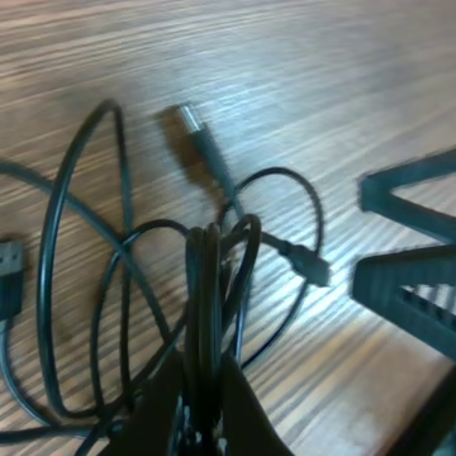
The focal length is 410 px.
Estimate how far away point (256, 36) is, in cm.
21.5
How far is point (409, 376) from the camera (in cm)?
33.1
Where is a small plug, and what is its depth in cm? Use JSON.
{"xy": [4, 280], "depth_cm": 15.2}
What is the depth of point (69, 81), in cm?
16.3
